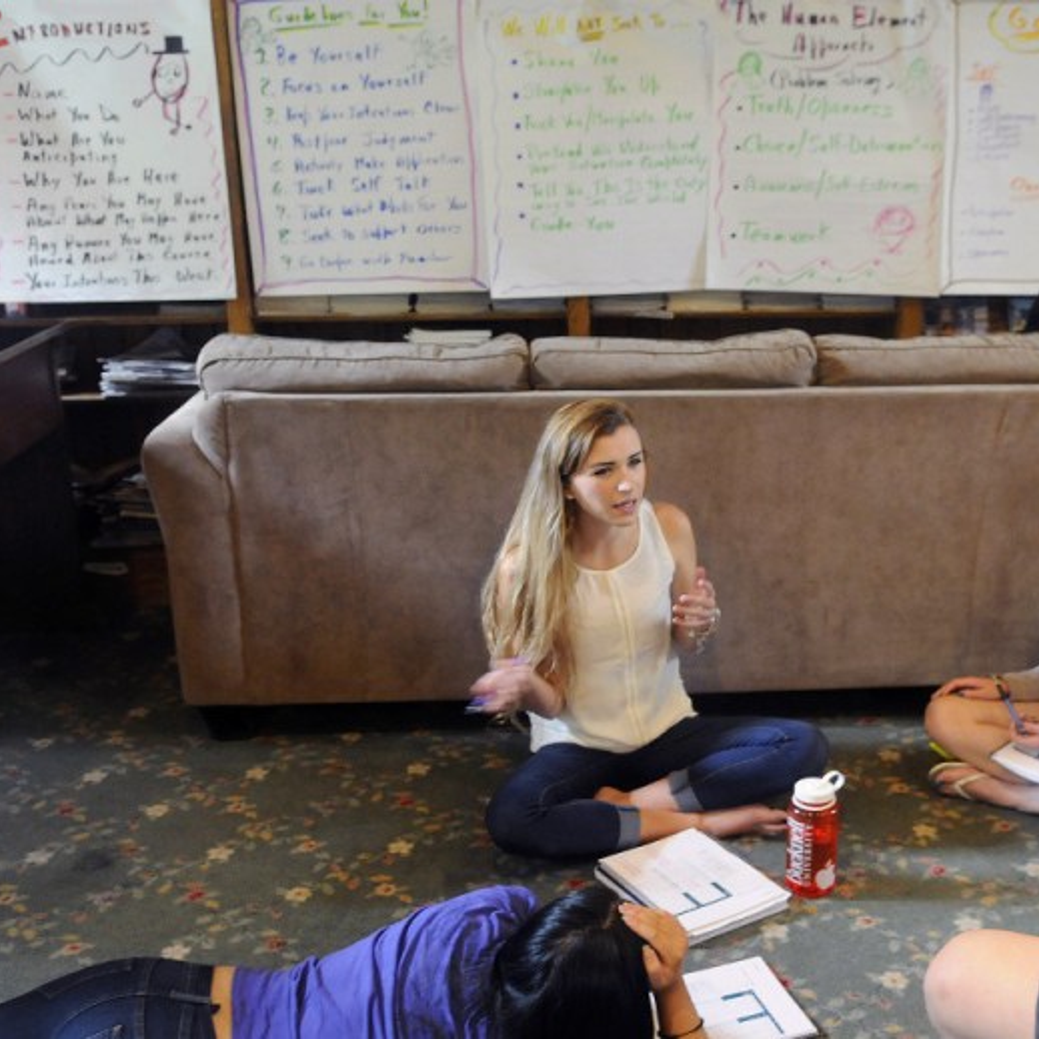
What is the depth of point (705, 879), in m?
2.326
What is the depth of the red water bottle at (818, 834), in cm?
228.9
